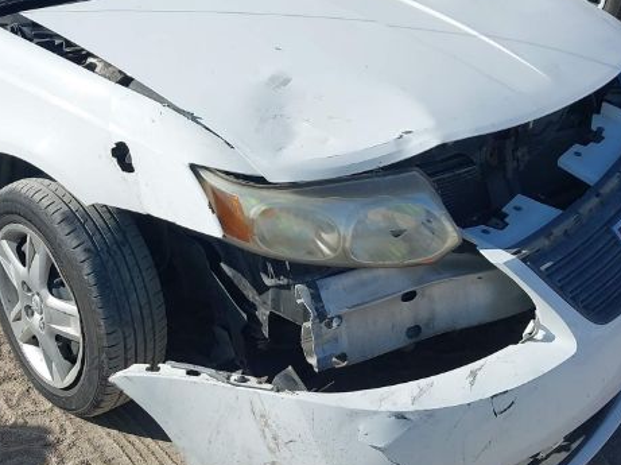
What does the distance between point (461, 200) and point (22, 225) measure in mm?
1198

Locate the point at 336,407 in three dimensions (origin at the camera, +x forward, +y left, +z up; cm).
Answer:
(212, -5, -37)

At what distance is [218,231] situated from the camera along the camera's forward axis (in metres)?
2.25

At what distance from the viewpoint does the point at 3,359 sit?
325 centimetres

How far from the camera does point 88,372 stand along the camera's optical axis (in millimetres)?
2669

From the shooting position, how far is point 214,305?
2.54 meters

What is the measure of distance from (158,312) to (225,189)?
0.48 metres

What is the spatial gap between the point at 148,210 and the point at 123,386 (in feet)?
1.40

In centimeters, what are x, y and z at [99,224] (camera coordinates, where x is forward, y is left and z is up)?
(253, 54, 2)

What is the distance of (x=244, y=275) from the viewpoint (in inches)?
94.5

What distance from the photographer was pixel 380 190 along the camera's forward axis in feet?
7.55

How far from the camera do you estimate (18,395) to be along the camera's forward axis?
308cm

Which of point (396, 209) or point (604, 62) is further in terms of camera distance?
point (604, 62)

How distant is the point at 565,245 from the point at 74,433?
1511mm

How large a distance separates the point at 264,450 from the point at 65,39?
1.25m

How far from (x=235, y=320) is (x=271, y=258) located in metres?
0.25

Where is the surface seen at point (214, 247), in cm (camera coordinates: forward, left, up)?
(248, 24, -4)

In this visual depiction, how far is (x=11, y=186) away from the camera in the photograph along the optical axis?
8.90 ft

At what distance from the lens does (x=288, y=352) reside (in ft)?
8.36
